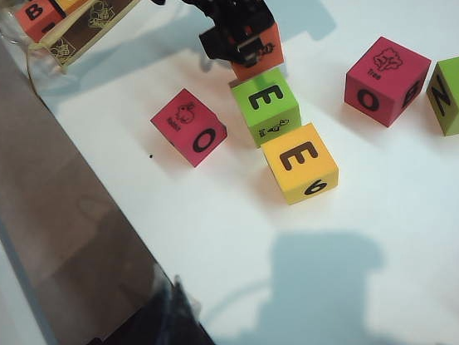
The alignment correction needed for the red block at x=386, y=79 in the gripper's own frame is 16.3 cm to the right and 4.4 cm down.
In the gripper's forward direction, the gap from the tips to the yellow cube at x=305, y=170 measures 20.3 cm.
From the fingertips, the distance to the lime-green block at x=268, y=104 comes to 28.2 cm.
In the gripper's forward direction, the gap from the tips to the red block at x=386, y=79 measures 25.6 cm.
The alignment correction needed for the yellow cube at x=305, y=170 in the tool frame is 9.0 cm to the right and 10.6 cm down.
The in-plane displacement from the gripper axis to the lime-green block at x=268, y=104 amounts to 6.3 cm to the right and 7.3 cm down.
